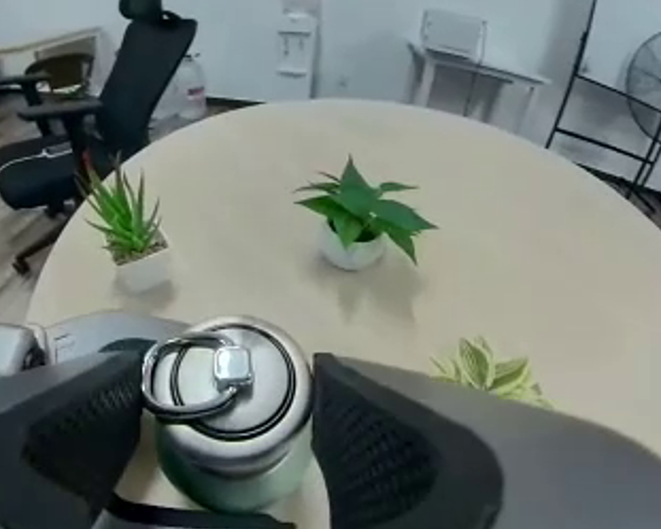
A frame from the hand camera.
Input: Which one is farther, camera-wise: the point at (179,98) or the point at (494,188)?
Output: I think the point at (179,98).
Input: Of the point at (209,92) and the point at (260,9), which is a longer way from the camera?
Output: The point at (209,92) is the more distant one.
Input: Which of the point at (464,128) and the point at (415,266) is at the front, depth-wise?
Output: The point at (415,266) is in front.
